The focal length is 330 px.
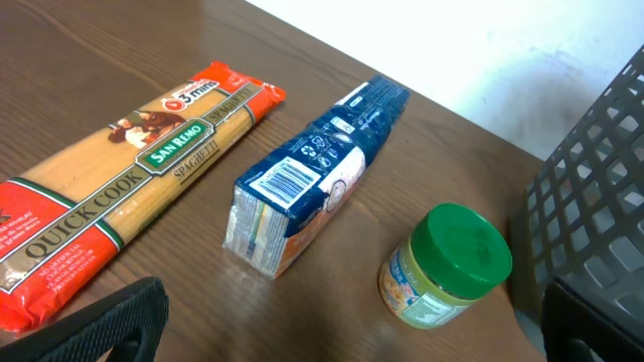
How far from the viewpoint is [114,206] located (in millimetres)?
218

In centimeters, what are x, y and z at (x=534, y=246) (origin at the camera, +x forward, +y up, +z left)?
(31.2, -6.3, -20.2)

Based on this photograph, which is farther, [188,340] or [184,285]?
[184,285]

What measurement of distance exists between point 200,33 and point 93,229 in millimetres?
382

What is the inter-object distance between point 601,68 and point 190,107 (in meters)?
0.54

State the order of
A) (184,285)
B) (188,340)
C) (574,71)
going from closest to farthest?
(188,340) < (184,285) < (574,71)

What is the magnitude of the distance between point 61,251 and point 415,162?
369mm

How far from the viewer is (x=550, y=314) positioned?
0.273 ft

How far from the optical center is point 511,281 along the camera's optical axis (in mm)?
334

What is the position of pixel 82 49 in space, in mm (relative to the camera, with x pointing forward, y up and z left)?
(371, 152, 278)

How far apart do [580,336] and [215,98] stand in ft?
1.08

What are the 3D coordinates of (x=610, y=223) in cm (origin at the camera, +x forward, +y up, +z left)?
(23.0, -3.0, -20.4)

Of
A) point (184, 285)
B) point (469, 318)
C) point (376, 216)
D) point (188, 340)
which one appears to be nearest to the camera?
point (188, 340)

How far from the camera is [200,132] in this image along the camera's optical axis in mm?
291

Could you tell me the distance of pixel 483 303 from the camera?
0.30 meters

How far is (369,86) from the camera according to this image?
14.57 inches

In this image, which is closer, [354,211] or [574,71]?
[354,211]

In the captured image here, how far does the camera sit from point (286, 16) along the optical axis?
2.013 feet

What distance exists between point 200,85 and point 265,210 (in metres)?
0.20

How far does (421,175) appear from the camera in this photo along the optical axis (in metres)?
0.41

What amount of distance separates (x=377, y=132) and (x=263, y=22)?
393 mm

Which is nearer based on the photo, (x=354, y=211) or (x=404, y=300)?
(x=404, y=300)

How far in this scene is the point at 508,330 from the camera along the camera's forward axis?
290 millimetres
